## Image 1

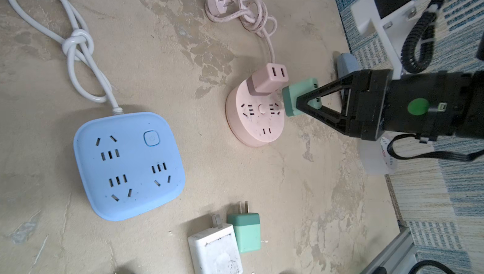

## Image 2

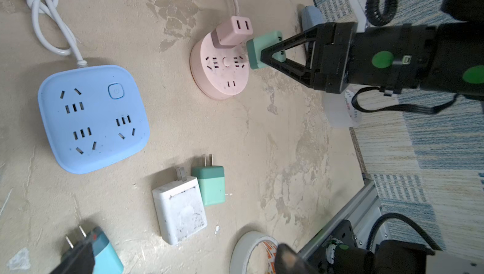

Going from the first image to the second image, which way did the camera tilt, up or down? down
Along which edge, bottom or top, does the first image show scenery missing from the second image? top
